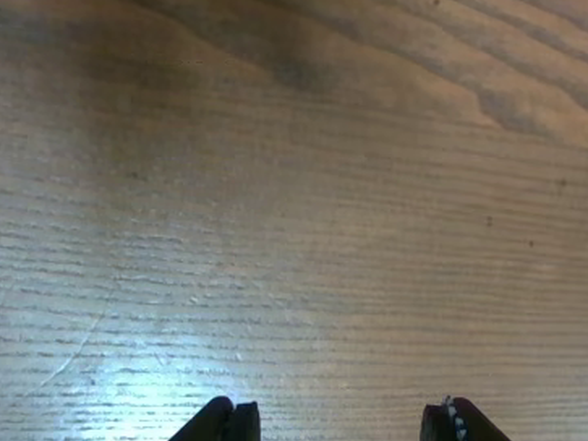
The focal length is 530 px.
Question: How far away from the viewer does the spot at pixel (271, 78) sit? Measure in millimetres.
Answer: 173 mm

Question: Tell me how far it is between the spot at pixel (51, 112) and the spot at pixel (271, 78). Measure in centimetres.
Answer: 6.5 cm

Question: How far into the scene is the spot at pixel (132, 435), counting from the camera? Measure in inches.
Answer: 7.0 in

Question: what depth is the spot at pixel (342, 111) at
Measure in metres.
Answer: 0.181 m

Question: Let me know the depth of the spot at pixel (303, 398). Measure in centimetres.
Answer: 19.4 cm

